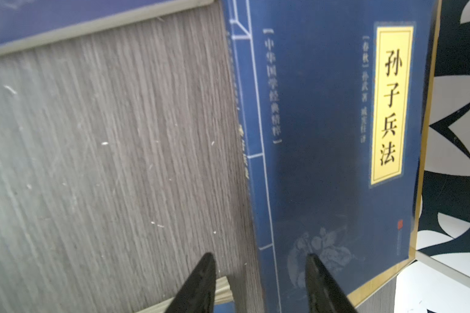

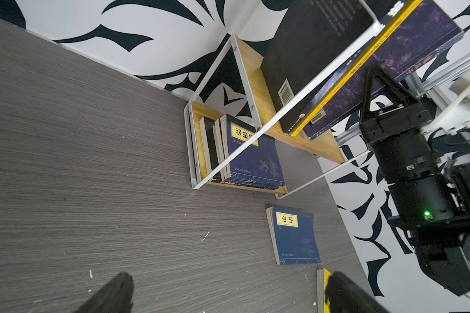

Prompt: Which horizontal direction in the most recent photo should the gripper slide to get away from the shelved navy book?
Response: left

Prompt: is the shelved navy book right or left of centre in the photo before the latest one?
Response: right

